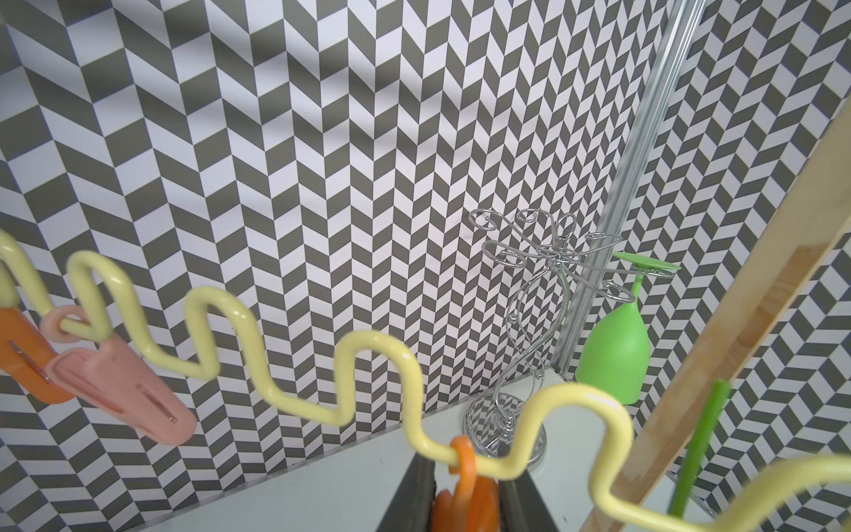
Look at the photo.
<question>Straight-line distance, gripper fingertips to the orange clothespin at 466,507 in inches? Roughly is fine.</question>
<answer>1</answer>
